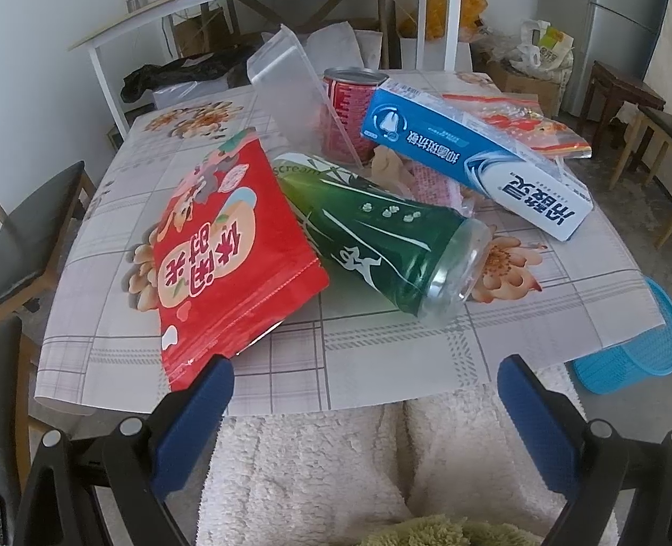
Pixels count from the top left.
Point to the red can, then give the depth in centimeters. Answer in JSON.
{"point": [346, 109], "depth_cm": 28}
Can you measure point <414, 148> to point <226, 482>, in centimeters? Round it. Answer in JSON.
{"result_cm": 28}
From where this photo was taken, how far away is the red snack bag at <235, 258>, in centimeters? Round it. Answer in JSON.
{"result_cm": 20}
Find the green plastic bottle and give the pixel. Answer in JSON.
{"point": [389, 242]}
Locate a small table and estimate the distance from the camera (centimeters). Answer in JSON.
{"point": [389, 353], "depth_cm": 20}
